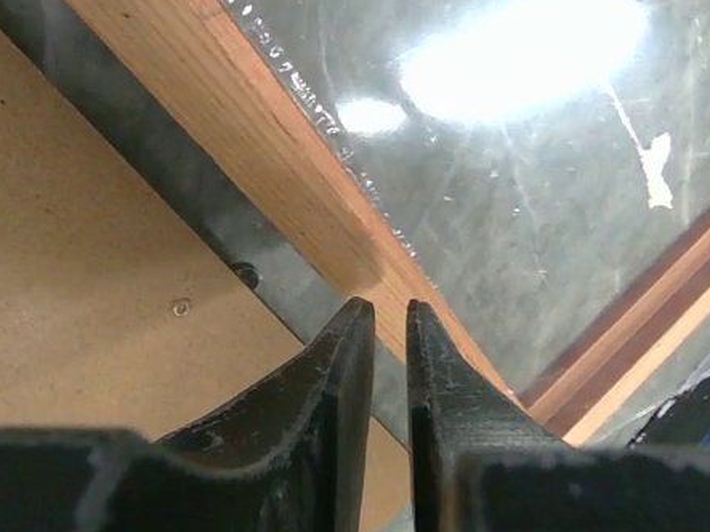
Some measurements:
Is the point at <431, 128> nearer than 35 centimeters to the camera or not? yes
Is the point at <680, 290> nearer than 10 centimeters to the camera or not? no
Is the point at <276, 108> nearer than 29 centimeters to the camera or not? yes
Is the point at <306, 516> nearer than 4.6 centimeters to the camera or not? no
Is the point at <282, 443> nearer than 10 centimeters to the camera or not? yes
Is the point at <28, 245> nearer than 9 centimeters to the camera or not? no
